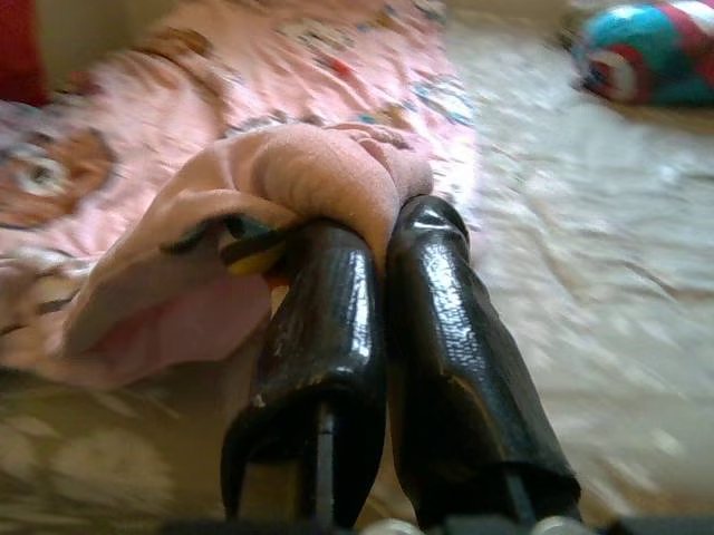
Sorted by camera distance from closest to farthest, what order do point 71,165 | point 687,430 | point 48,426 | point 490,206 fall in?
point 48,426, point 687,430, point 71,165, point 490,206

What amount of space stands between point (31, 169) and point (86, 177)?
0.208 feet

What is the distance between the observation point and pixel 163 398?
1.350 feet

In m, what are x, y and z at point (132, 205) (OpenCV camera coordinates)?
(-0.272, -0.069, 0.549)

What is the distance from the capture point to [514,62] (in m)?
1.132

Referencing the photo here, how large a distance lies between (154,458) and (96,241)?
0.245 metres

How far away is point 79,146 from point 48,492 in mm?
429

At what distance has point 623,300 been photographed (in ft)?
1.897

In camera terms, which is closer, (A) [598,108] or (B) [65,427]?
(B) [65,427]

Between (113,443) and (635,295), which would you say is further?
(635,295)

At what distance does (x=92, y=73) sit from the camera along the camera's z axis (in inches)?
31.93

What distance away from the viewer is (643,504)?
41.2 cm

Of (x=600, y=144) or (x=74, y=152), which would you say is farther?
(x=600, y=144)

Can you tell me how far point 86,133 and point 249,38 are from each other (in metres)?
0.485

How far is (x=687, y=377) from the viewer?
1.639 feet

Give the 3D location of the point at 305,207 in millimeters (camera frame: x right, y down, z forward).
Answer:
(-9, -9, 79)

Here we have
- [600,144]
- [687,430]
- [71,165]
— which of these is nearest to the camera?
[687,430]

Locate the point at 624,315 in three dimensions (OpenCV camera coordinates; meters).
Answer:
(0.338, 0.068, 0.557)

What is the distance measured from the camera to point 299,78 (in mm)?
876

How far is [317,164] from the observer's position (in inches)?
3.11

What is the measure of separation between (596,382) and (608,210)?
0.360m

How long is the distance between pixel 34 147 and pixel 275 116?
0.347 meters

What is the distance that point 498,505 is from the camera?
0.221 feet
